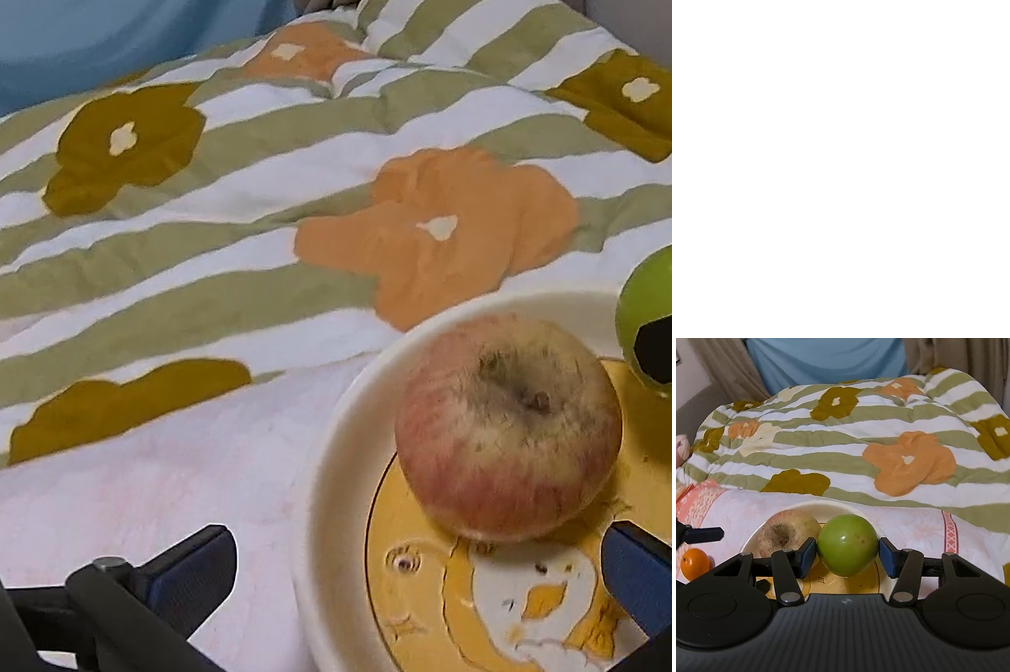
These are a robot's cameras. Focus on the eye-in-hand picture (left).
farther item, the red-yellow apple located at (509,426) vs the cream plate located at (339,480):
cream plate
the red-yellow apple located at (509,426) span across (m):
0.069
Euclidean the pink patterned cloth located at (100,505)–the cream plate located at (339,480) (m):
0.116
